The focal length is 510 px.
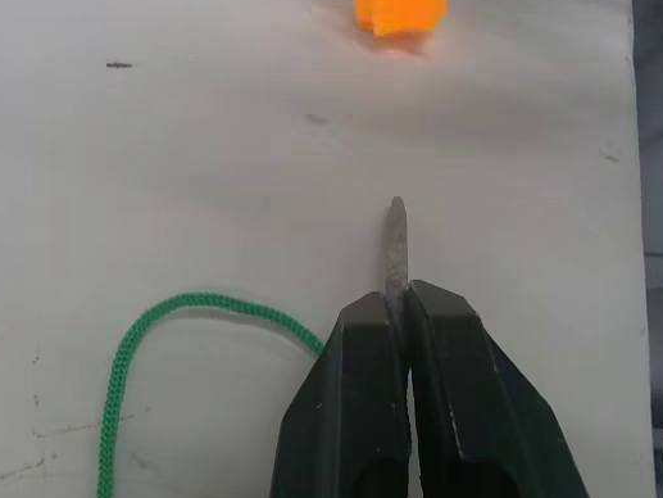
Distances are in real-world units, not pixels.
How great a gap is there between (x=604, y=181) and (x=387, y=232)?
0.08m

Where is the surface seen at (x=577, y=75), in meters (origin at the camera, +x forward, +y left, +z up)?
(0.188, -0.094, 0.066)

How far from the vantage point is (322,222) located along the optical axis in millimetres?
130

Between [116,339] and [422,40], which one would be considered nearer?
[116,339]

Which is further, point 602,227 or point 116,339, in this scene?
point 602,227

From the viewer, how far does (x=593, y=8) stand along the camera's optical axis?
221 mm

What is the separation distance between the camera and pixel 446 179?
145 mm

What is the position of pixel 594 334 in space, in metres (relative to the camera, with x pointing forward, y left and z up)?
(0.122, -0.066, -0.021)

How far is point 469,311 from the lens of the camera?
7.8cm

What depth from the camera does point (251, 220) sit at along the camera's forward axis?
0.423 ft

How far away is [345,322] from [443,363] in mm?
18

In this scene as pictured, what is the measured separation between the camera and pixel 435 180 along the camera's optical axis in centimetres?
14.4

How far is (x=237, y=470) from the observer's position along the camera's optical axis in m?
0.09

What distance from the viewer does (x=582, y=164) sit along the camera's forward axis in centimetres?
15.8

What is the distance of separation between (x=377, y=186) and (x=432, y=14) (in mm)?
82

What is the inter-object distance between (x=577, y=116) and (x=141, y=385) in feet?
0.53

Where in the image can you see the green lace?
(119, 371)

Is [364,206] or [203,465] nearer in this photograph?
[203,465]
